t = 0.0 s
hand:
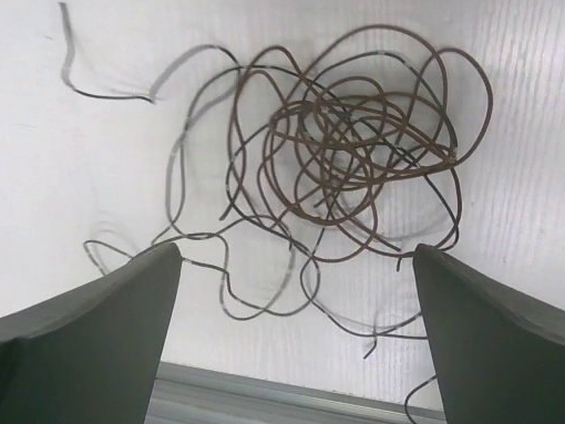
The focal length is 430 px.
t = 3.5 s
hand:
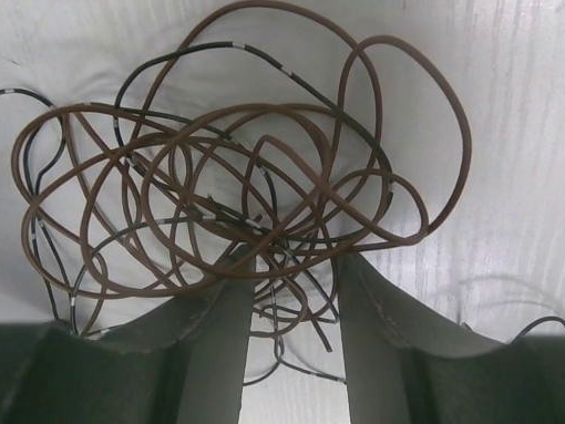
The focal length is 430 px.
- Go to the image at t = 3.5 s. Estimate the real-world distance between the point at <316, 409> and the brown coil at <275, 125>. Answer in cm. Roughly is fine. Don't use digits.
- Fifteen centimetres.
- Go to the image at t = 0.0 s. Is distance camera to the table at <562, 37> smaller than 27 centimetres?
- Yep.
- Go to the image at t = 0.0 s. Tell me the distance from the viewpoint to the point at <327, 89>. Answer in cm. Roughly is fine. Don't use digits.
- Twenty-one centimetres.
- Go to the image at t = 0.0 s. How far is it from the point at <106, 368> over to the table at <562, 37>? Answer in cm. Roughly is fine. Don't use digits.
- Twenty-one centimetres.
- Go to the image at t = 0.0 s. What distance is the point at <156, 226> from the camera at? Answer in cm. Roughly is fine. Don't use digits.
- Twenty-eight centimetres.
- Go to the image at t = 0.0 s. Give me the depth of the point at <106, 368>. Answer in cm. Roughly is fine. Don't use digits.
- Ten centimetres.
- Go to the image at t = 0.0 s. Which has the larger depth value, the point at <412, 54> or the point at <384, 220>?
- The point at <384, 220>.
